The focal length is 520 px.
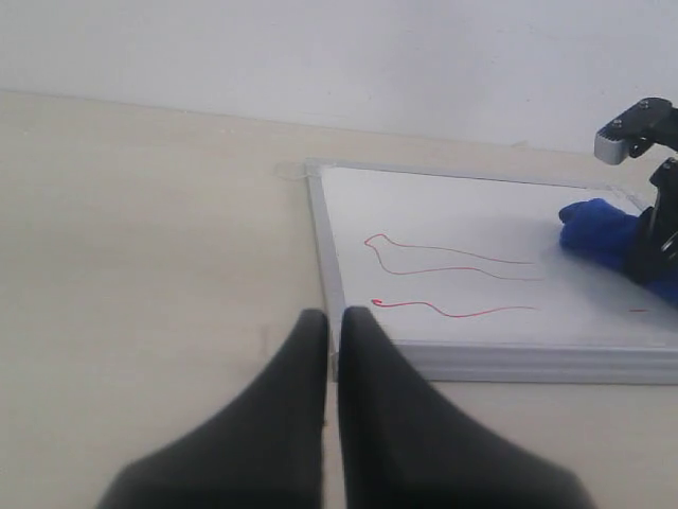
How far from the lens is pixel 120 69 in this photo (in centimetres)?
63.8

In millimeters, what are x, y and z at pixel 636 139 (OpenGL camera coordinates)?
(216, 66, -381)

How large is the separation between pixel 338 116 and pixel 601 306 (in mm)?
410

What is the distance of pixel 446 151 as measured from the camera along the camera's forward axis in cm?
70.1

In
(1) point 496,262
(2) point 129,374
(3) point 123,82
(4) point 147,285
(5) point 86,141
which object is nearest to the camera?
(2) point 129,374

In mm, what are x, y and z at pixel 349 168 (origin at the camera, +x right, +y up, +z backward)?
(14, 71, -590)

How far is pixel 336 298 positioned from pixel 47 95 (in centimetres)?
48.6

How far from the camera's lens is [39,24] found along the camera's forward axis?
0.60 metres

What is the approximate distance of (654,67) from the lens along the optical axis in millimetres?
693

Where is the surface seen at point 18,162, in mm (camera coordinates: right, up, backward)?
(-302, 65, -499)

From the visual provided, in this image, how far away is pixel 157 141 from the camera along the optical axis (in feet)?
1.92

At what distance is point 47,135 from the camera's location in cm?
55.4

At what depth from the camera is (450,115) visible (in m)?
0.72

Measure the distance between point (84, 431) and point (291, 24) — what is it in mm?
492

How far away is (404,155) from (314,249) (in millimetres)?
264

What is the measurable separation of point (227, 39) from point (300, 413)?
0.62 meters

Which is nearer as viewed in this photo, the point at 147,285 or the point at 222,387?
the point at 222,387

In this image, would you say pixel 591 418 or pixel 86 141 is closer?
pixel 591 418

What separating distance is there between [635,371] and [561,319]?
0.06 meters

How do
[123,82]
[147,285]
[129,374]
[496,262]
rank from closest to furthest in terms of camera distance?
[129,374] < [147,285] < [496,262] < [123,82]

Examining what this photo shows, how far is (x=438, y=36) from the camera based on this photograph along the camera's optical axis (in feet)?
2.11

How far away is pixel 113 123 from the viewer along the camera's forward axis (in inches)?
23.79
